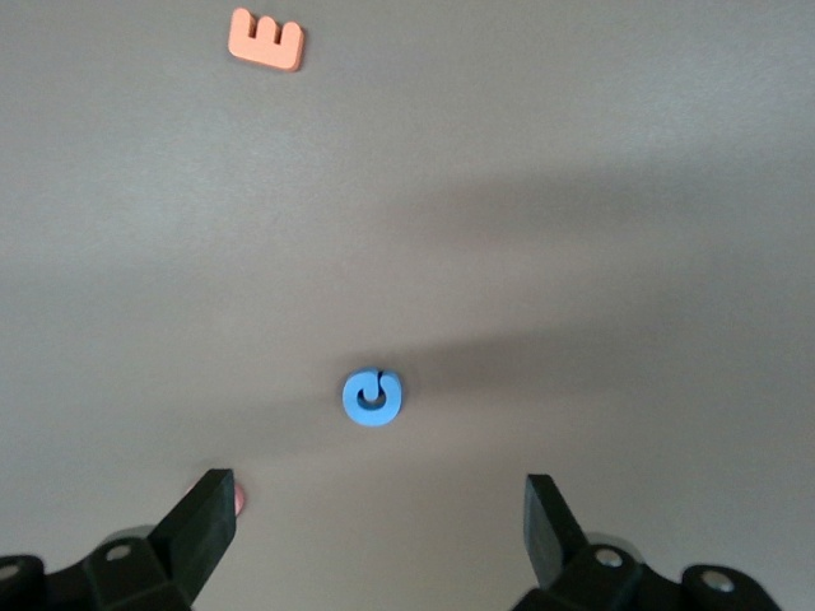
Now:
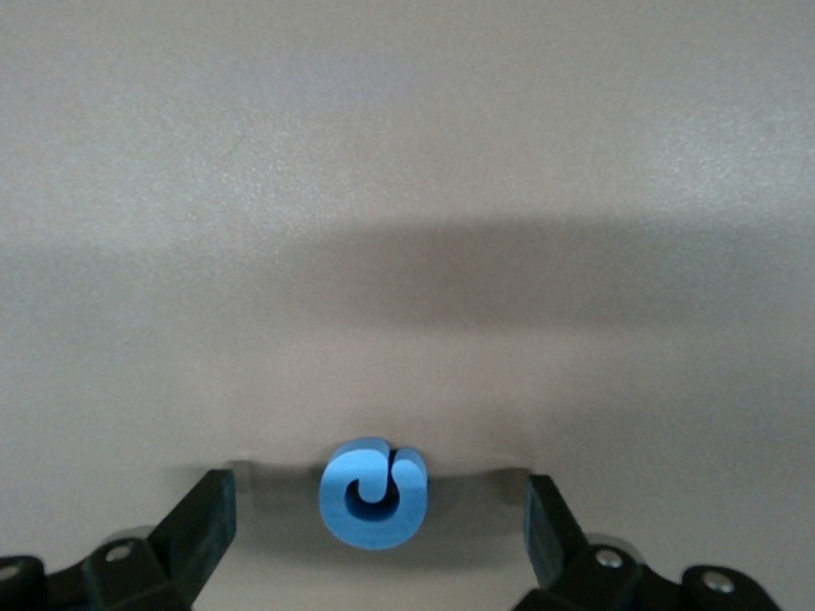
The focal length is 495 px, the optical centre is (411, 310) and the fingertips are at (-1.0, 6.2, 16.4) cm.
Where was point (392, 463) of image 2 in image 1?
[380, 378]
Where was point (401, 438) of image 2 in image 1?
[391, 362]
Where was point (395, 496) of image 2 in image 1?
[383, 396]
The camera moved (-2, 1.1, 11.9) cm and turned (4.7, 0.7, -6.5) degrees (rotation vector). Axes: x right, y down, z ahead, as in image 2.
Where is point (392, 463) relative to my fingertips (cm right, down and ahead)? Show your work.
Match in image 1: (380, 378)
Lens distortion: small
With the camera's turn undone = (380, 378) rotated by (-4.7, -0.7, 6.5) degrees = (363, 416)
Shift in y = 416 - 463 = -47 px
Pixels from centre = 416 - 310 = 106 px
Depth = (focal length × move down - pixels from centre × move ahead) / shift = (495 × 1.1 - 106 × 11.9) / (-47) = (544.5 - 1261.4) / (-47) = -716.9 / (-47) = 15.3 cm
Right of the camera = (x - centre x) × depth / focal length = (392 - 411) × 15.3 / 495 = -0.6 cm
Down from the camera = (y - centre y) × depth / focal length = (463 - 310) × 15.3 / 495 = 4.7 cm
From the fingertips = (right, down, depth) - fingertips = (-0.6, 4.7, 15.3) - (-1.0, 6.2, 16.4) = (0.4, -1.5, -1.1) cm
Between the fingers? maybe
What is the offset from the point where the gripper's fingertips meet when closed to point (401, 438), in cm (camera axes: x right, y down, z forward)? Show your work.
Match in image 1: (391, 362)
Lens distortion: small, but the parallax is too slight for a reliable depth
Depth ≈ 14.7 cm
Right of the camera = (x - centre x) × depth / focal length = (401 - 411) × 14.7 / 495 = -0.3 cm
Down from the camera = (y - centre y) × depth / focal length = (438 - 310) × 14.7 / 495 = 3.8 cm
From the fingertips = (right, down, depth) - fingertips = (-0.3, 3.8, 14.7) - (-1.0, 6.2, 16.4) = (0.7, -2.4, -1.7) cm
Between the fingers? no
